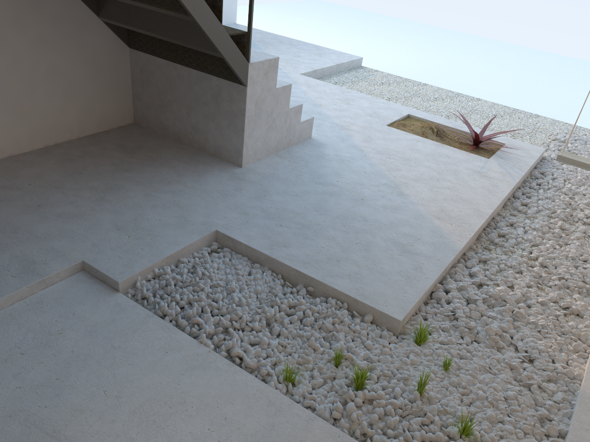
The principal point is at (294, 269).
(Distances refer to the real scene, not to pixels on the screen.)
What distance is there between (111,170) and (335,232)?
5.17 feet

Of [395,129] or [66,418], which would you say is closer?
[66,418]

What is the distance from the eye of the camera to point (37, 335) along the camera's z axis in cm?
220

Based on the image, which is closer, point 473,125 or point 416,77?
point 473,125

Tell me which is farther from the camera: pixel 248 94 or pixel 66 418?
pixel 248 94

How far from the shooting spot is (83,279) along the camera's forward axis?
2547mm

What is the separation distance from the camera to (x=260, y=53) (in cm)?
355

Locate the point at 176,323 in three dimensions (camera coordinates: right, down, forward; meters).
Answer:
(-0.57, 0.26, 2.42)

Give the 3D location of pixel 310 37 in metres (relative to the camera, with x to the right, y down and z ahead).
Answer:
(0.35, -5.34, 11.73)

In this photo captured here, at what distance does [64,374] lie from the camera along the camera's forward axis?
2043mm

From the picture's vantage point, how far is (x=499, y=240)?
3441mm

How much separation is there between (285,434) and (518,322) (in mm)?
1504

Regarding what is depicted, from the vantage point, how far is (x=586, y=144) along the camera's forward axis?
543 cm

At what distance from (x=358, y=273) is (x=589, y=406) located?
123 centimetres

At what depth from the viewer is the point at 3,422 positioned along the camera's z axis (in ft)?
6.01

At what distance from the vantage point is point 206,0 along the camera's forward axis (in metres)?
2.97

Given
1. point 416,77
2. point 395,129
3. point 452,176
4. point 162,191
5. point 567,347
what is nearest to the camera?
point 567,347

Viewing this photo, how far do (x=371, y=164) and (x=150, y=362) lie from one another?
256 cm

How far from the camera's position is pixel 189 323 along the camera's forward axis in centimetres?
242

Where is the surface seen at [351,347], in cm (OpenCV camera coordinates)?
(27, 37, 240)

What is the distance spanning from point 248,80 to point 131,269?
1562mm

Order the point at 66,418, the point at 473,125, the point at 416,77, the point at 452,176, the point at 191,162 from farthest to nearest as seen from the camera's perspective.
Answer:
the point at 416,77 → the point at 473,125 → the point at 452,176 → the point at 191,162 → the point at 66,418

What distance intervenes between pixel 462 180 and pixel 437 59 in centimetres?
864
